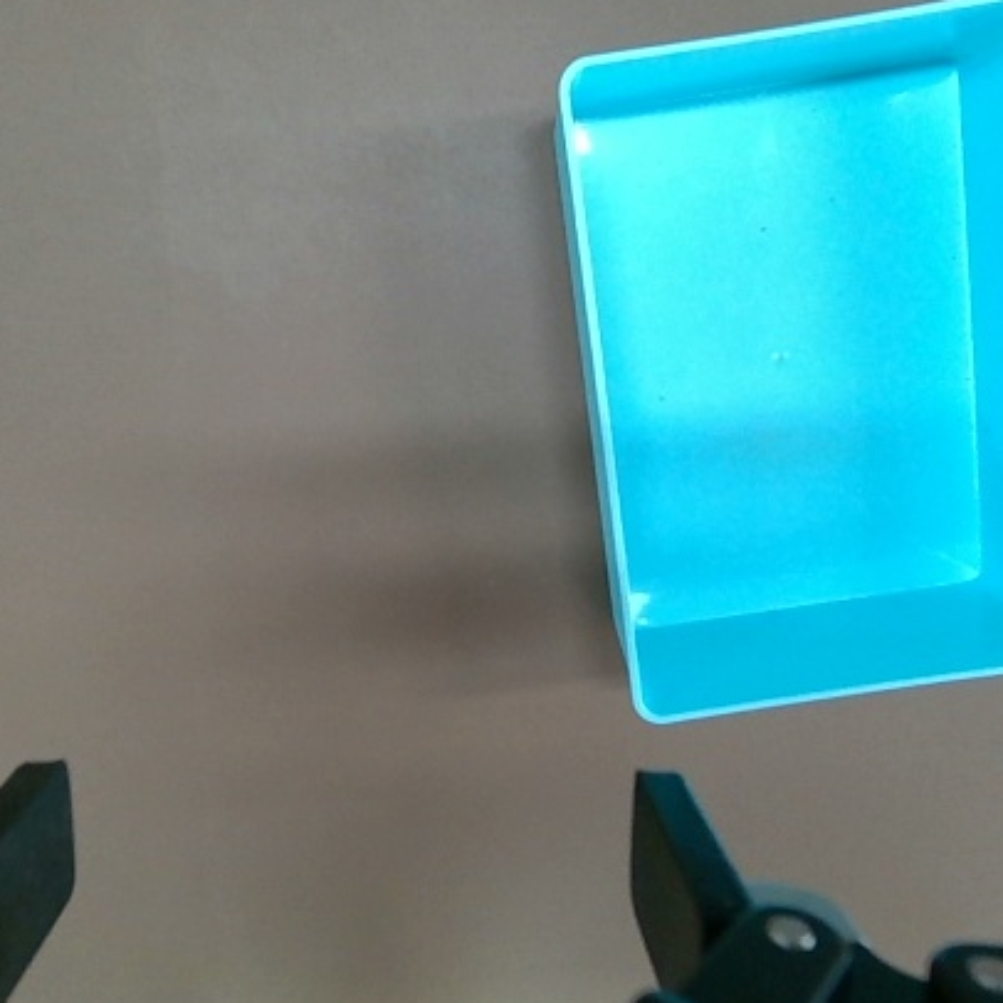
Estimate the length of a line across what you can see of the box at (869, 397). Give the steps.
Real size ~ 32.0 cm
Endpoints: (823, 24), (905, 686)
Size in pixels = sqrt((905 - 823)**2 + (686 - 24)**2) = 667 px
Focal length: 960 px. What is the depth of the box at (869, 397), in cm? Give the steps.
Distance from the camera = focal length * real size / size in pixels = 960 * 32.0 / 667 = 46.1 cm
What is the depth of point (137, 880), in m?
0.607
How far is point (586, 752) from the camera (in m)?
0.588
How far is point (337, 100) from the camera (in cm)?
52.5
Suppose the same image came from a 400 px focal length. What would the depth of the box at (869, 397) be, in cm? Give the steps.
Distance from the camera = focal length * real size / size in pixels = 400 * 32.0 / 667 = 19.2 cm
